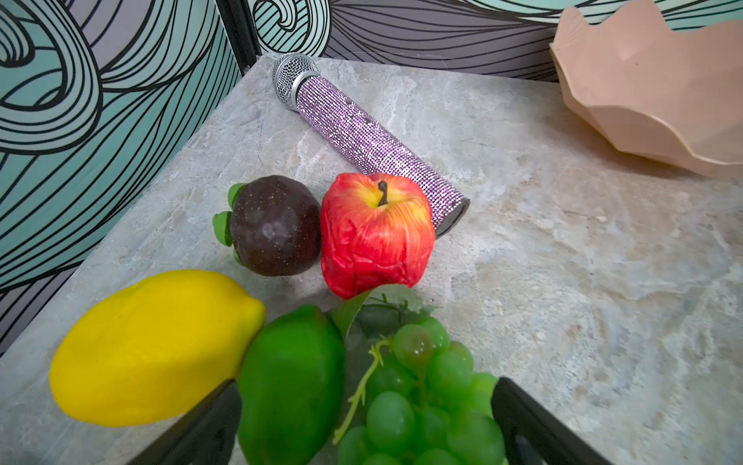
### If a sensor reports each object's distance from the lens in meters, which reading would be lower, the red apple or the sparkly tube?
A. the sparkly tube
B. the red apple
B.

### In image coordinates where y increases downward, which object has the bigger y value: the red apple or the sparkly tube?
A. the sparkly tube
B. the red apple
B.

### With depth measured from the camera, does `depth(the sparkly tube) < depth(the red apple)` hold?
A. no
B. yes
A.

